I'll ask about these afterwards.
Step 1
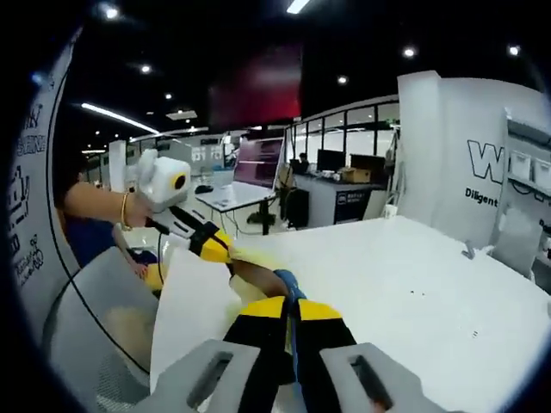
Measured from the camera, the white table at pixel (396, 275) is 43 cm away.
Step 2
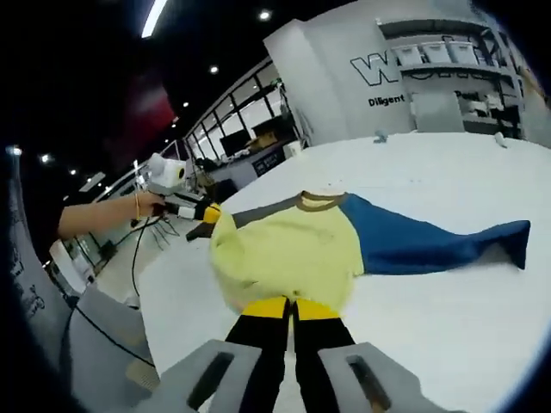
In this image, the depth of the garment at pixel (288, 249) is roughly 32 cm.
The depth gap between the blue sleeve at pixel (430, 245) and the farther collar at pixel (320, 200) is 25 cm.
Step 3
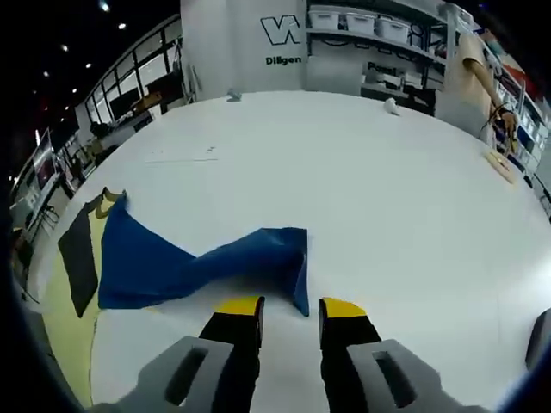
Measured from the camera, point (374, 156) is 28 cm away.
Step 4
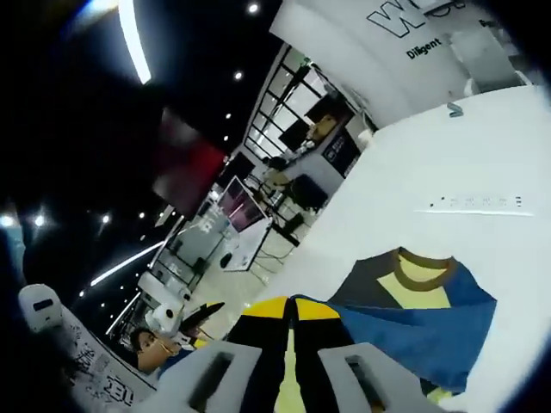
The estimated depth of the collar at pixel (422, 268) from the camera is 26 cm.
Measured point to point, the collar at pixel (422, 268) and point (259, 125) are 565 cm apart.
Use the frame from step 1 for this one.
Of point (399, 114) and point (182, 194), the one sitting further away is point (399, 114).
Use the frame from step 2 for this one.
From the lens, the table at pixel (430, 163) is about 38 cm away.
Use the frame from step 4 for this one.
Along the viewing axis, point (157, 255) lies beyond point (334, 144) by 276 cm.
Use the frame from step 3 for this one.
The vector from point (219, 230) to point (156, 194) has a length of 16 cm.
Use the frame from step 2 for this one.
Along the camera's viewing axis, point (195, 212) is 31 cm out.
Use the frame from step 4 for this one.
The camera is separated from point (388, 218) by 43 cm.
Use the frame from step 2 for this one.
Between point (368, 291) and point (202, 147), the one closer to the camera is point (368, 291).
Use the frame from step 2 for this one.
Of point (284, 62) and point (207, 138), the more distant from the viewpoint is point (207, 138).
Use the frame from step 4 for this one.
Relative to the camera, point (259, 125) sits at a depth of 502 cm.
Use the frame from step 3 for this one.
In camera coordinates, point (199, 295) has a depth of 14 cm.
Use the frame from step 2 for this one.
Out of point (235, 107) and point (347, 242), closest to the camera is point (347, 242).
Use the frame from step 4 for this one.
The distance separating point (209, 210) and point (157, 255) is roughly 245 cm.
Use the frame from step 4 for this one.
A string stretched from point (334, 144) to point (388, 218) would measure 196 cm.
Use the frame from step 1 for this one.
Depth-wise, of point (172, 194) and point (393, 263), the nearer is point (172, 194).
